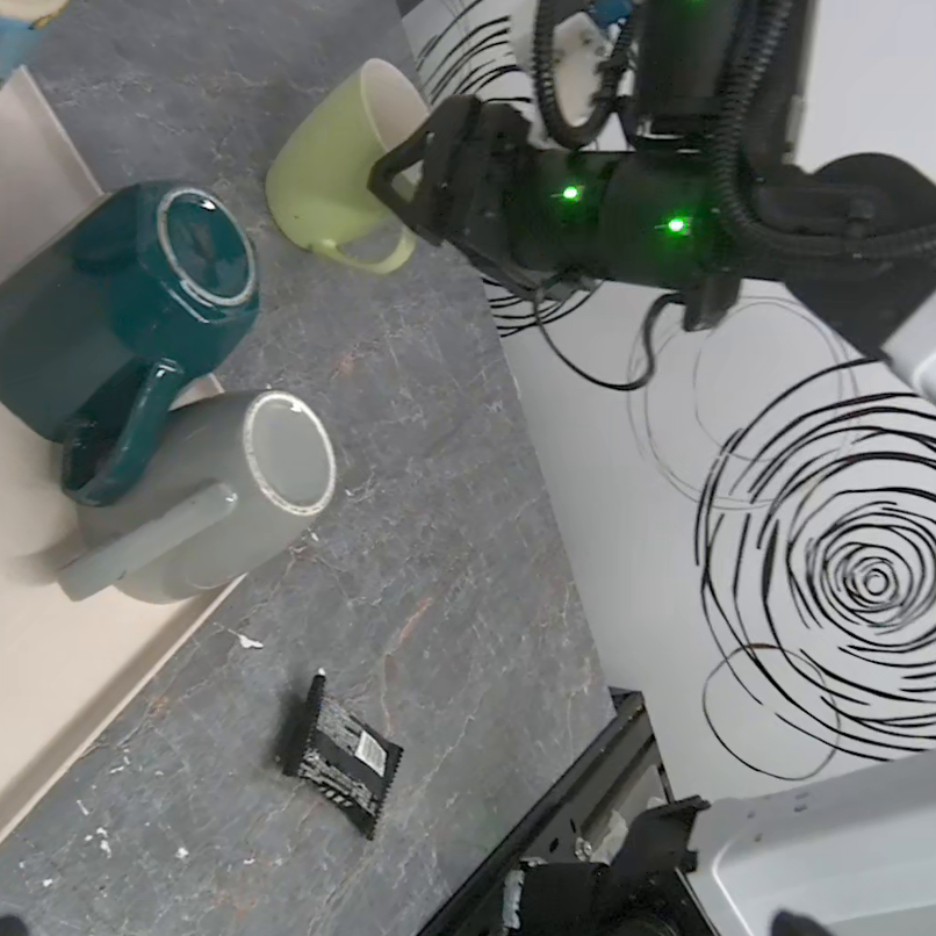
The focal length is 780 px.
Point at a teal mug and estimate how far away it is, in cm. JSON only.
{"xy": [130, 302], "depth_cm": 29.8}
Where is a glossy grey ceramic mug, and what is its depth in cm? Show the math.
Pixel: (239, 481)
Opposite edges: (150, 465), (257, 566)
Apparent span = √((257 − 150)² + (566 − 465)²) = 147 px
Actual span ≈ 6.0 cm
Distance = focal length × actual span / apparent span = 780 × 6.0 / 147 = 31.8 cm
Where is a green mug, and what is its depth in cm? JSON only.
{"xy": [324, 206], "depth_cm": 50.5}
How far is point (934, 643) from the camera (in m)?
0.649
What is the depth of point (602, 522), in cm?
79.2
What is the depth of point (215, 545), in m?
0.331
